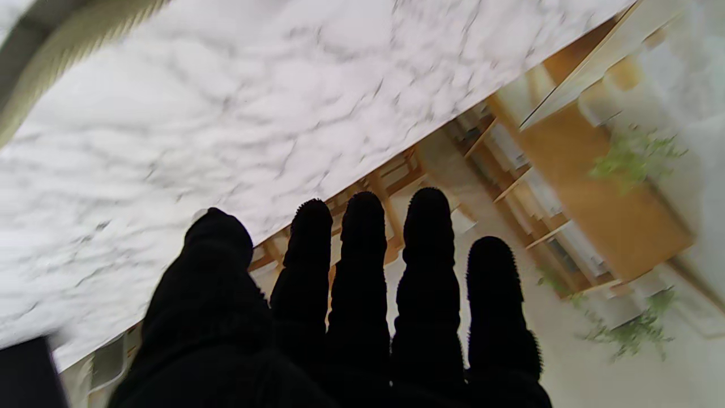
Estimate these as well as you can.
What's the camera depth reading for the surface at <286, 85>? 8.7 inches.
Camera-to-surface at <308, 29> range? 7.3 inches.
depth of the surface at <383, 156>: 17.6 inches.
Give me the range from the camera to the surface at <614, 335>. 21.3 inches.
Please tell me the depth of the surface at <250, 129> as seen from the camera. 9.7 inches.
